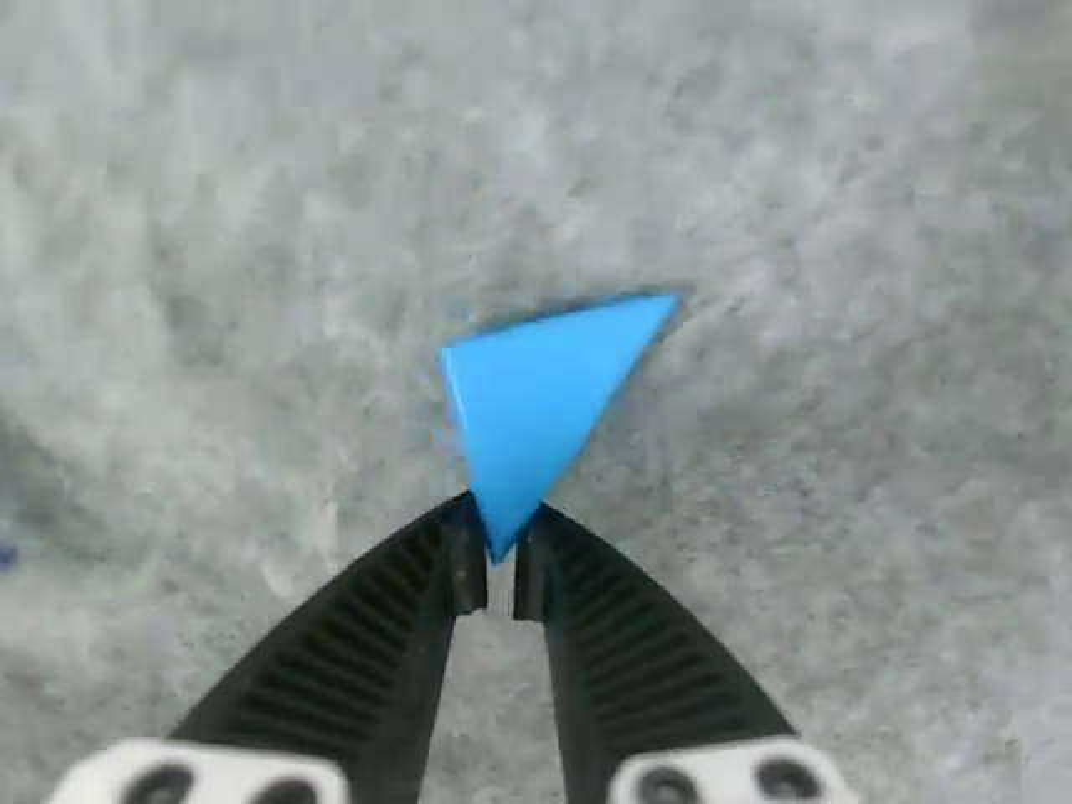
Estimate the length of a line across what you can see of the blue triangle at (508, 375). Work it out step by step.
Physical size ≈ 2.3 cm
Edge pixels: (460, 342), (589, 431)
Size in the image = √((589 − 460)² + (431 − 342)²) = 157 px
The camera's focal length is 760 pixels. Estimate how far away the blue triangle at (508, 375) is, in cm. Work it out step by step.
Distance = focal length × physical size ÷ size in the image = 760 × 2.3 ÷ 157 = 11.1 cm
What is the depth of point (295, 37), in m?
0.10
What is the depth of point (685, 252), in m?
0.11
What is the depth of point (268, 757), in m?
0.07
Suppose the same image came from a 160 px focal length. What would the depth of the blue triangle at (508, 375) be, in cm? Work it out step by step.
Distance = focal length × physical size ÷ size in the image = 160 × 2.3 ÷ 157 = 2.3 cm
